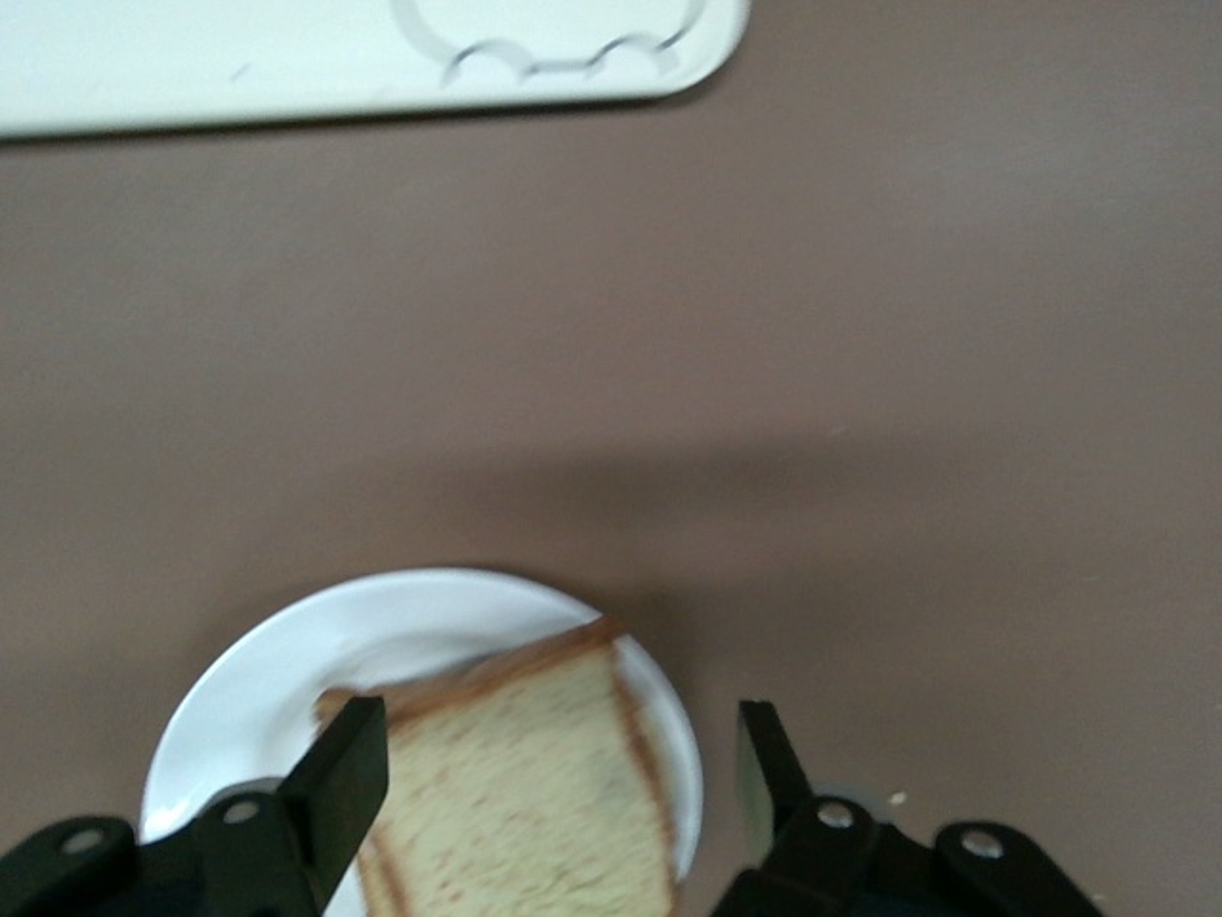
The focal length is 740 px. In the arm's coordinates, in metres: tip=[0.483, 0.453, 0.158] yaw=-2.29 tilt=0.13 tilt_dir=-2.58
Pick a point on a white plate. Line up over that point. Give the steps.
White plate: at (249, 669)
Where the gripper would land: (540, 540)
Offset right in the image ~ -0.117 m
Offset up in the image ~ -0.040 m
Image right, in the arm's axes = (cos(yaw), sin(yaw)) = (cos(-2.29), sin(-2.29)) = (-0.659, -0.752)
Image up, in the arm's axes = (-sin(yaw), cos(yaw)) = (0.752, -0.659)
Move = offset right * image right + offset up * image up = -0.117 * (-0.659, -0.752) + (-0.040) * (0.752, -0.659) = (0.047, 0.114) m
Target = tip + move = (0.483, 0.453) + (0.047, 0.114) = (0.530, 0.567) m
Length of the move = sqrt(0.047**2 + 0.114**2) = 0.123 m
Lined up already (within 0.02 m)? 0.123 >= 0.02, so no
